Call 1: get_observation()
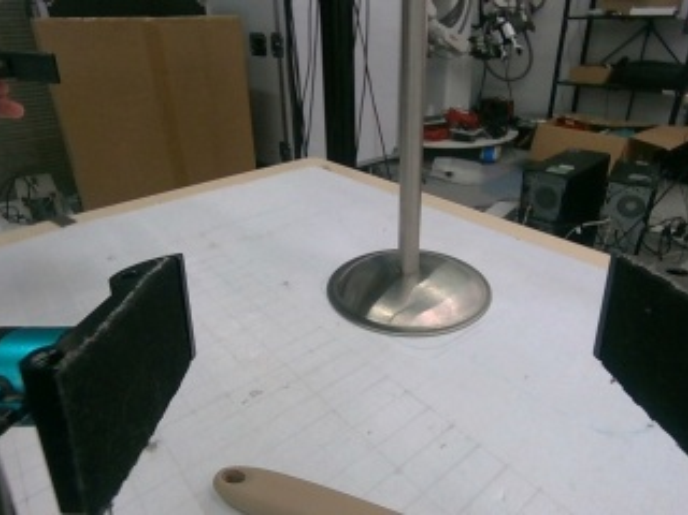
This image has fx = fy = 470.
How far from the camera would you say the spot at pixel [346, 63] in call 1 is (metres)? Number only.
1.427

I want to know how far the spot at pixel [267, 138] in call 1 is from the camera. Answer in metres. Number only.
2.489

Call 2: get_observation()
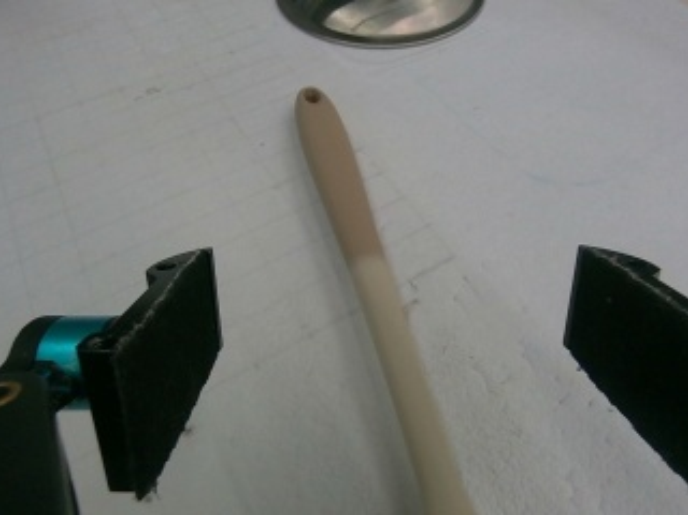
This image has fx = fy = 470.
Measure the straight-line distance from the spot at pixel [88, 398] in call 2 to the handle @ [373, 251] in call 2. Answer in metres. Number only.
0.145

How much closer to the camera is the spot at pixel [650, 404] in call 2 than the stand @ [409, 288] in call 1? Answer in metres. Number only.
0.339

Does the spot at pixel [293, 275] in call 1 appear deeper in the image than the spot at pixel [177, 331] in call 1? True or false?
True

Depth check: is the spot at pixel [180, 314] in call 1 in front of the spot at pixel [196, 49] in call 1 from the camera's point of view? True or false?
True

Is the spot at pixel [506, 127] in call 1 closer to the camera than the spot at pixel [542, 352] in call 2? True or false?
False

